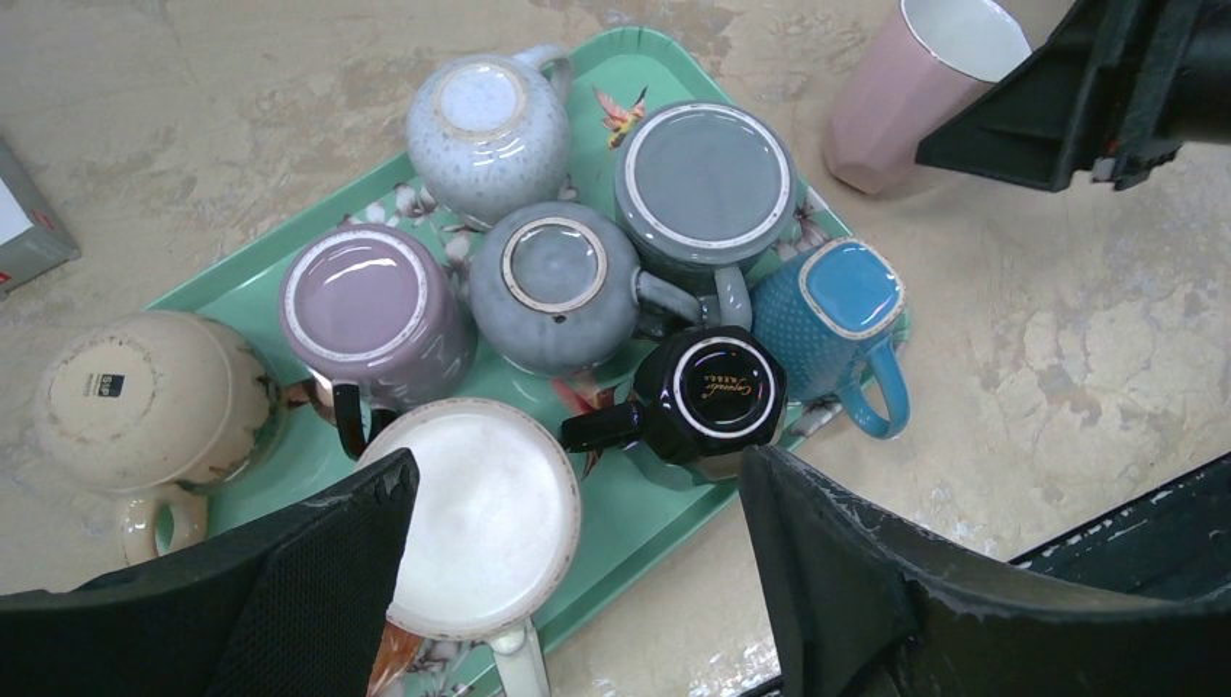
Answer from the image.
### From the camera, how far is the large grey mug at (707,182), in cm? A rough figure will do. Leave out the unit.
34

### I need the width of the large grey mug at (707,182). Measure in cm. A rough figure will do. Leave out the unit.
9

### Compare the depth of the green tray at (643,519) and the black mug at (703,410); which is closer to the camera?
black mug

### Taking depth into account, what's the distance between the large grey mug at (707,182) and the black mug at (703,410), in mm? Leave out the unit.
134

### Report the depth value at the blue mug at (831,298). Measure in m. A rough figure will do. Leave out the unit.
0.31

